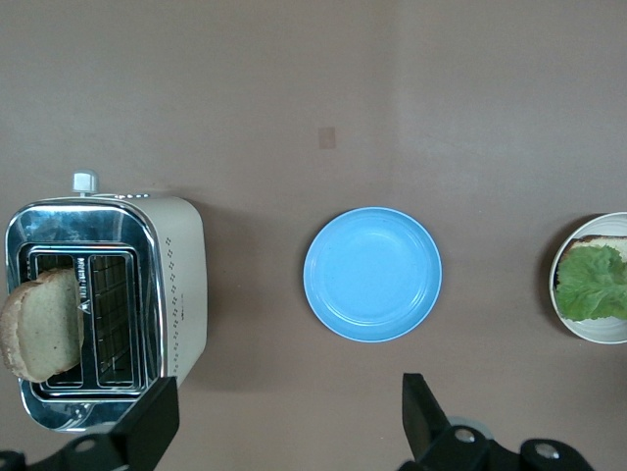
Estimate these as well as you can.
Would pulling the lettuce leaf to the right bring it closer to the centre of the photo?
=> no
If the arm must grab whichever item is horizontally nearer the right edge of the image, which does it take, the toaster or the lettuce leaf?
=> the lettuce leaf
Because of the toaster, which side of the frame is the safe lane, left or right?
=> right
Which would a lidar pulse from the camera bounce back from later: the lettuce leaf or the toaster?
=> the lettuce leaf
